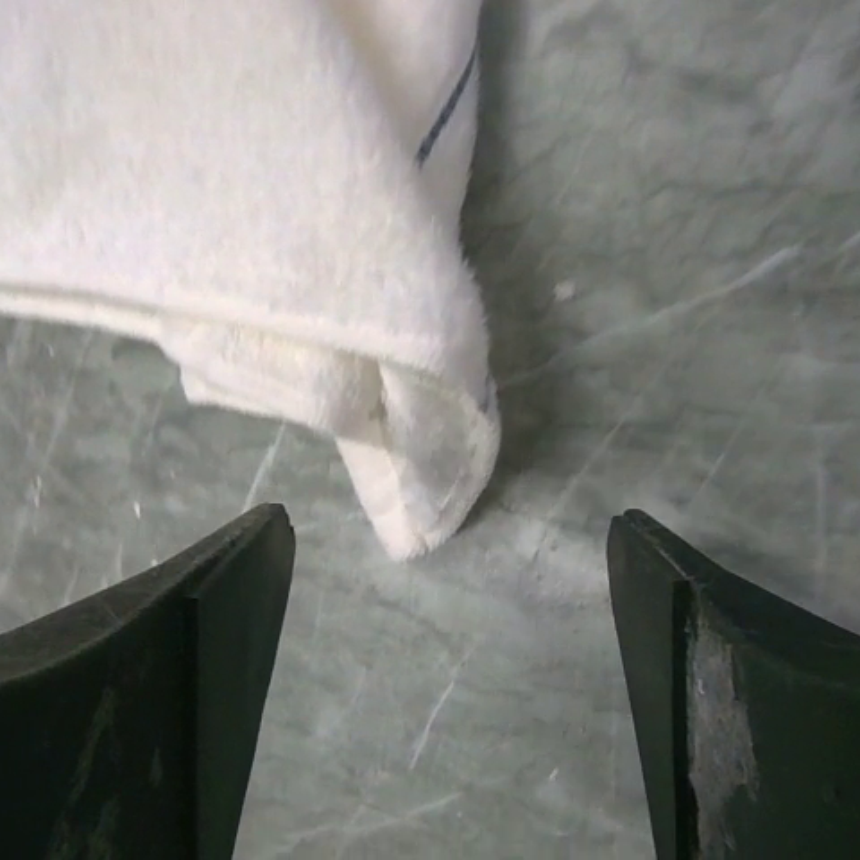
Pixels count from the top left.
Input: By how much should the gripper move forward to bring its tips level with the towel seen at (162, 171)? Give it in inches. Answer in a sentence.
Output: The towel seen at (162, 171) lies ahead of the gripper tips, along the gripper axis, by 3.4 inches.
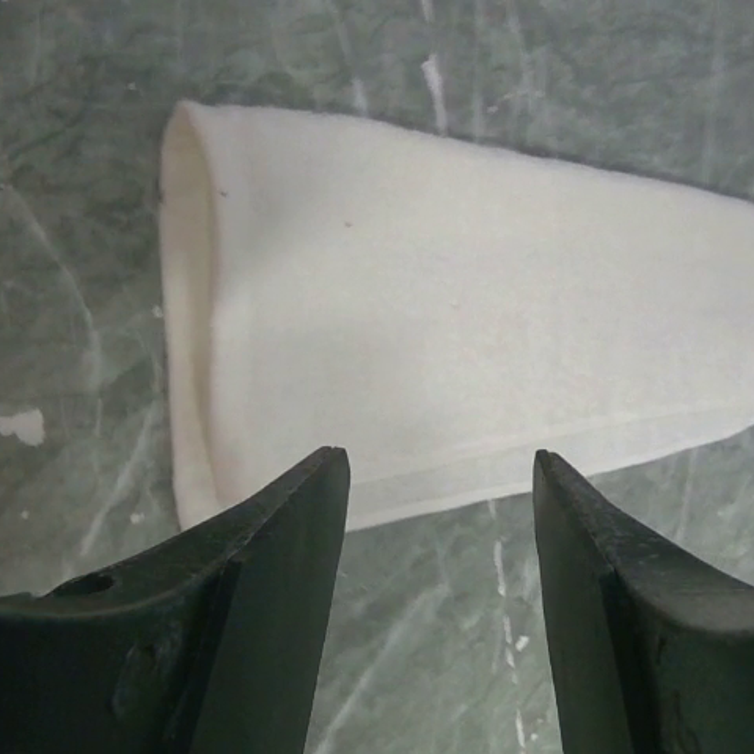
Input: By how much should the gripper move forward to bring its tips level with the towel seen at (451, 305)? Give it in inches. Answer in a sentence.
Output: The towel seen at (451, 305) lies ahead of the gripper tips, along the gripper axis, by 5.5 inches.
